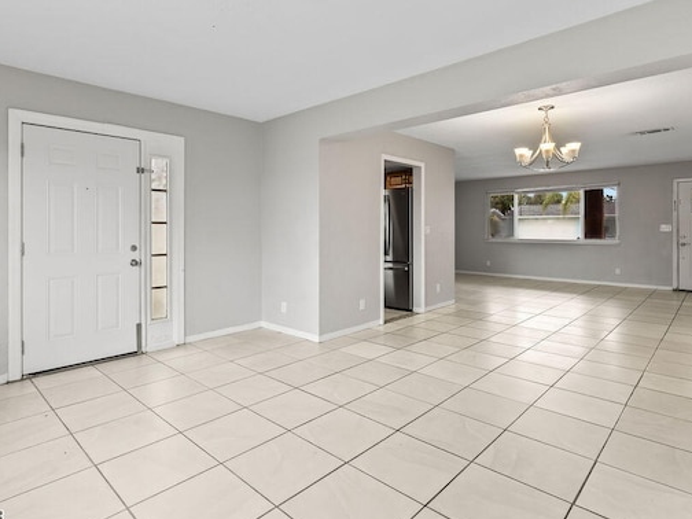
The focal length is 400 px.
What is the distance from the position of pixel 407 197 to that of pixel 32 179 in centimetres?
447

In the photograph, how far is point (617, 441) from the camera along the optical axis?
241 cm

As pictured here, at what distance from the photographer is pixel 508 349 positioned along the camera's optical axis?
4.18m

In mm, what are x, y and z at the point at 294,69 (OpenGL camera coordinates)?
(-428, 1568, -3236)

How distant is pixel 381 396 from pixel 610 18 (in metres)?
2.86

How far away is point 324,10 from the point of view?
2.37 meters

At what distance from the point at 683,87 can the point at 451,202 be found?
3.16 meters

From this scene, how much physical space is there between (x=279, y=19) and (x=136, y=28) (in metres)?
0.95

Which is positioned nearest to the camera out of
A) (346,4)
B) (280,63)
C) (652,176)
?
(346,4)

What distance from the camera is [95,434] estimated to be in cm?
238

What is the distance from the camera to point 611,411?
2799mm

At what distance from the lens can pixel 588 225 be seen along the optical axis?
903cm

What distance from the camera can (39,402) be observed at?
2.79 metres

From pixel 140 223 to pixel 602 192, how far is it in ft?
29.7

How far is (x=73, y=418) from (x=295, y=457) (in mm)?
1570

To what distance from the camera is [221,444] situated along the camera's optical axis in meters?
2.30

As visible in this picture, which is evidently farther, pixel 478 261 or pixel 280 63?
pixel 478 261

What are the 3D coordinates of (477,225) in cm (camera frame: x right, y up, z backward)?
(344, 90, -1070)

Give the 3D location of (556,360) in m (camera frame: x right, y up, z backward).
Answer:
(1.96, -0.94, -3.85)

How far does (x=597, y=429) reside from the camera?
8.37 ft

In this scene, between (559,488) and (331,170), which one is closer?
(559,488)

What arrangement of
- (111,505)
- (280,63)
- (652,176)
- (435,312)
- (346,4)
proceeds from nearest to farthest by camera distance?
1. (111,505)
2. (346,4)
3. (280,63)
4. (435,312)
5. (652,176)
